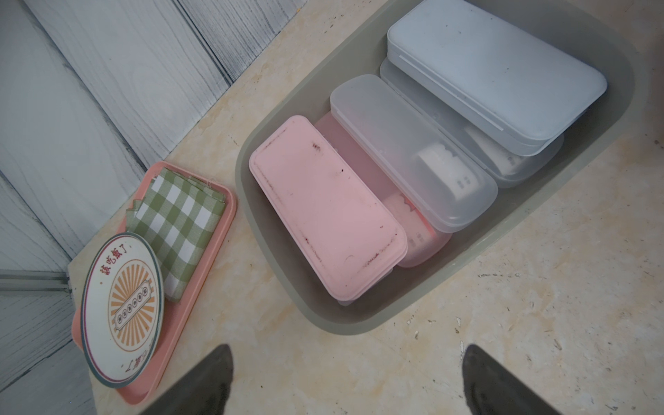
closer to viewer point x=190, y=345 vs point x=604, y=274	point x=604, y=274
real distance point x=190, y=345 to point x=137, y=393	10 cm
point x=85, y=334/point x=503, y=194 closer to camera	point x=503, y=194
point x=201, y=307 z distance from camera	32 cm
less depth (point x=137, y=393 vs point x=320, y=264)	point x=320, y=264
